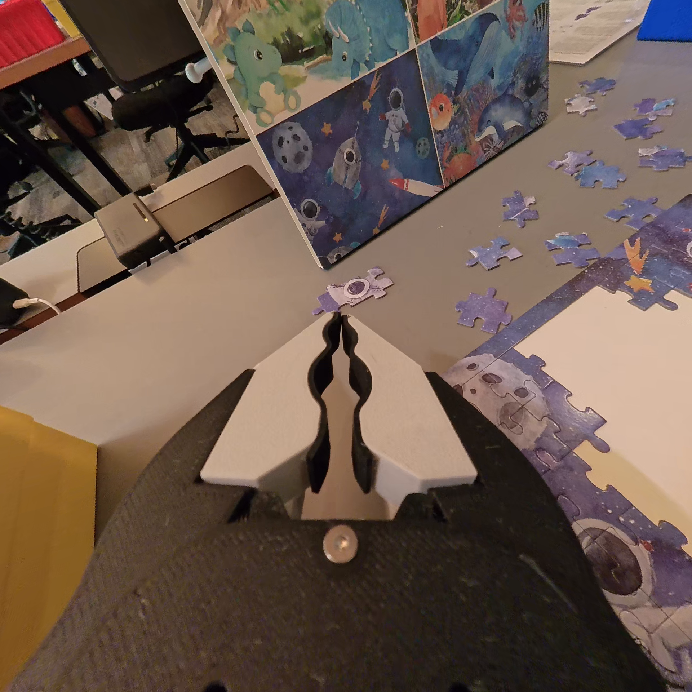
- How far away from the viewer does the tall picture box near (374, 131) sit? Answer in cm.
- 24.0 cm
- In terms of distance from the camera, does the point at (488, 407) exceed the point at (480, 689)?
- yes
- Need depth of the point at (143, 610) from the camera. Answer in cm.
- 4.3 cm
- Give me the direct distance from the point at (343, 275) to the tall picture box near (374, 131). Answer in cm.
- 11.9 cm
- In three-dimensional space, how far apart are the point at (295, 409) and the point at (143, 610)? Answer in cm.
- 4.7 cm
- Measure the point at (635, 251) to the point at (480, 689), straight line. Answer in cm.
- 29.0 cm
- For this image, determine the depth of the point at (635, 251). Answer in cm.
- 21.5 cm
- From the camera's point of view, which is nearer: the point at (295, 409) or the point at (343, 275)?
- the point at (295, 409)
